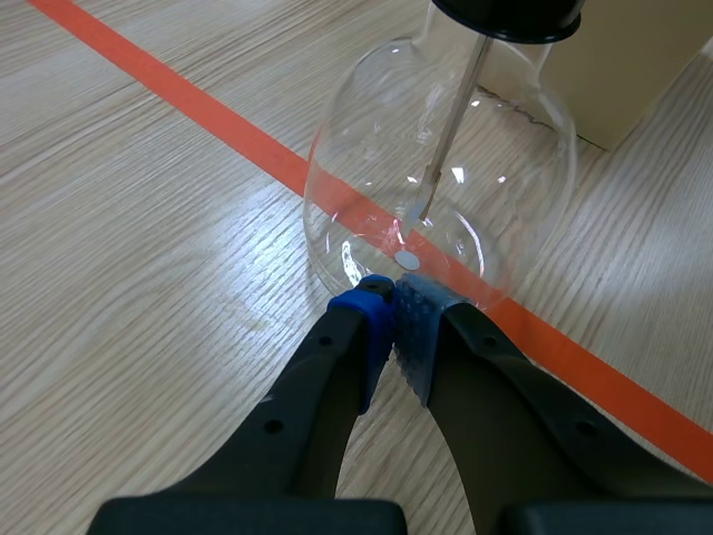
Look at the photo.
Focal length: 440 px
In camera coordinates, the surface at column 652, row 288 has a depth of two hundred twelve millimetres.
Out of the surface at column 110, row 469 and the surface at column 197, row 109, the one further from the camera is the surface at column 197, row 109.
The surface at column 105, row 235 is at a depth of one hundred ninety millimetres.
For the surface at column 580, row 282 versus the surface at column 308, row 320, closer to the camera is the surface at column 308, row 320.
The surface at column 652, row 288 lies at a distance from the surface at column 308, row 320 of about one hundred sixty-eight millimetres.
